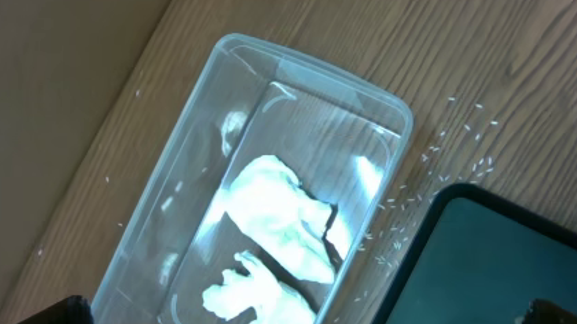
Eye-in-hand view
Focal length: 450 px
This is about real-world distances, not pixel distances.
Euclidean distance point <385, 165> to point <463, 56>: 124 mm
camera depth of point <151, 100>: 527 mm
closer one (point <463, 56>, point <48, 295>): point <463, 56>
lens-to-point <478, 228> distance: 380 mm
